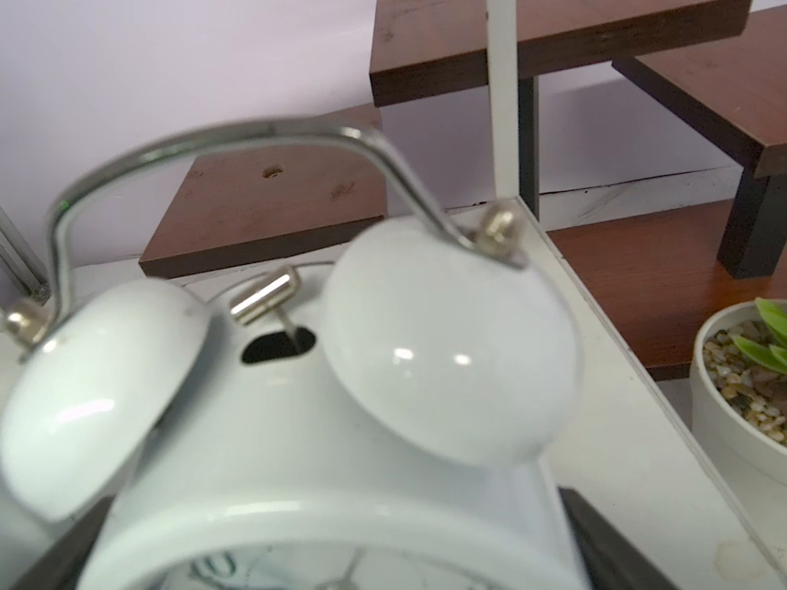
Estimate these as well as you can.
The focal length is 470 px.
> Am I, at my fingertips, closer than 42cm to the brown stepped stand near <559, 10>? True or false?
True.
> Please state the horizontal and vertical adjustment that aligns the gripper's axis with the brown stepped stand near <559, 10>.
10.1cm to the right and 8.5cm up.
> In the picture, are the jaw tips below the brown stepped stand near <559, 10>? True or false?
True.
